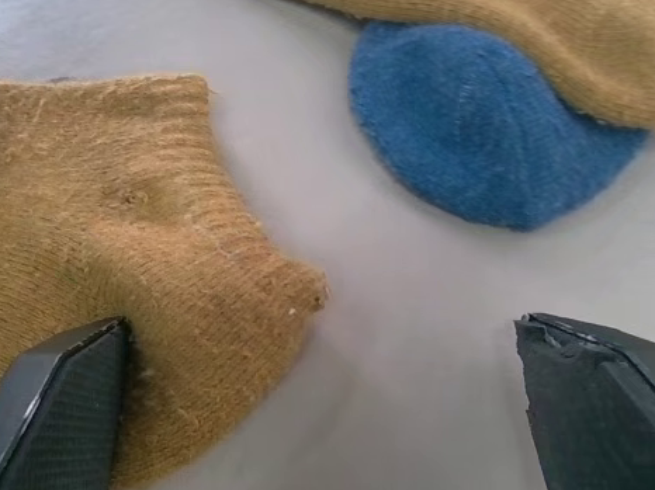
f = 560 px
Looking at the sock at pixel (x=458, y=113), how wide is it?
3.9 cm
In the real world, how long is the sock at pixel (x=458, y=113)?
6.4 cm
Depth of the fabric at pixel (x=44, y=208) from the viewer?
10.8 cm
